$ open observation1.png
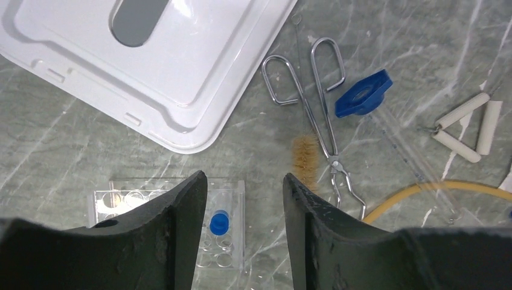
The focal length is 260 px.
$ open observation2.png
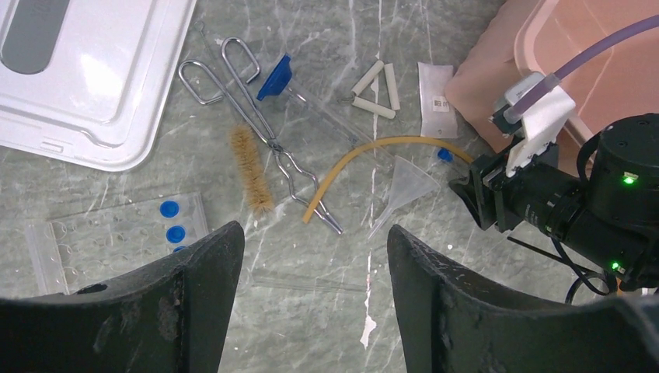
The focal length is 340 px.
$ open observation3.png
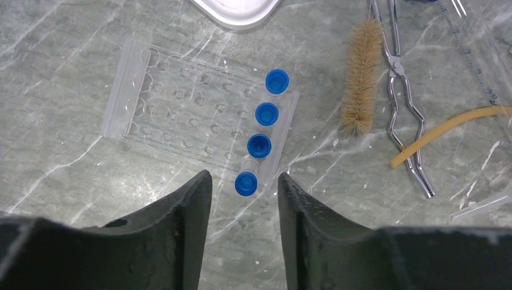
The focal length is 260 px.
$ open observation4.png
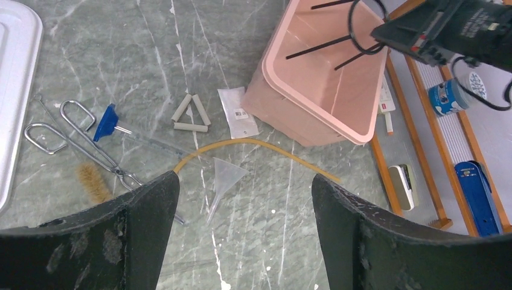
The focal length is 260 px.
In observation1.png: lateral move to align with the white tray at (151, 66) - 3.4 inches to the left
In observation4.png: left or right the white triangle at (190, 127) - left
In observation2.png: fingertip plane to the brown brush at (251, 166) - 5.7 inches
